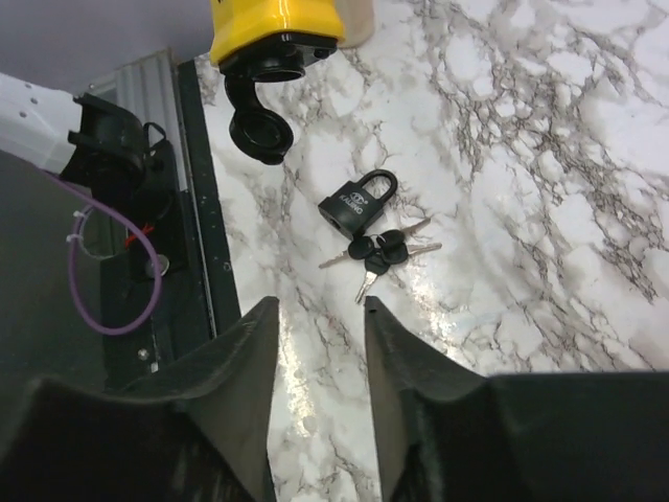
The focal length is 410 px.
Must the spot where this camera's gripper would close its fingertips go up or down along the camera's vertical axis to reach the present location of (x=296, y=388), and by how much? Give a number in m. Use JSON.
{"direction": "down", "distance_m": 0.112}

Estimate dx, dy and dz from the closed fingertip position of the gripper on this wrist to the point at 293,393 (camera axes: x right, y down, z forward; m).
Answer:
(-0.037, 0.116, 0.248)

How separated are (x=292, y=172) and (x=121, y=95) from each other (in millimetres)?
333

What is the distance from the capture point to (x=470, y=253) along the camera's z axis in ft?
1.37

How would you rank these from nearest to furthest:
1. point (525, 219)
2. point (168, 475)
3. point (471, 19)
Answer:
point (168, 475) < point (525, 219) < point (471, 19)

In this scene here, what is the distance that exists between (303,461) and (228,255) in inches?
9.24

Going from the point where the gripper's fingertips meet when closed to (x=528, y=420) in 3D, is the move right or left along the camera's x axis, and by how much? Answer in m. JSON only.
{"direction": "right", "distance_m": 0.021}

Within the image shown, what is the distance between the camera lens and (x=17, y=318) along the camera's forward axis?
0.49 metres

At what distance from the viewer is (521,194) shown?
43.3cm

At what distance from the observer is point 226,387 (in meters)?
0.08

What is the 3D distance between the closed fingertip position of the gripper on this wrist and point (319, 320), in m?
0.28

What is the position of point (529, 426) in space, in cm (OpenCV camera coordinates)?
(1.5, 1.4, 3.2)

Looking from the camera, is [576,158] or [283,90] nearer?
[576,158]

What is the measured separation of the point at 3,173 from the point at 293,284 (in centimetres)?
50.1

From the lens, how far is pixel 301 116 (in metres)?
0.54

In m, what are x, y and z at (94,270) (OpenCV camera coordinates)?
(-0.298, 0.021, 0.500)

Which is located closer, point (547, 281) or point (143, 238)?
point (547, 281)

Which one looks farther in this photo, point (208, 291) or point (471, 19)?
point (471, 19)

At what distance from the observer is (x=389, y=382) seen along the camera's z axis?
0.254 feet

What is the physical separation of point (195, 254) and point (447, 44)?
42.1cm

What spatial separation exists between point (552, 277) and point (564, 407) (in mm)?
406

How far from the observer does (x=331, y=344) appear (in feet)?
1.34

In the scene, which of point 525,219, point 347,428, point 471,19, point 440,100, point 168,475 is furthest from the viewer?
point 471,19

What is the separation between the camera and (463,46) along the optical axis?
531 millimetres

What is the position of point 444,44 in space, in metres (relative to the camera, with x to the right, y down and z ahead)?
(0.142, -0.276, 0.539)

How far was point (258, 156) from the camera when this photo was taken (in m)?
0.15

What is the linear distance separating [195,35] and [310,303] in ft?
1.60
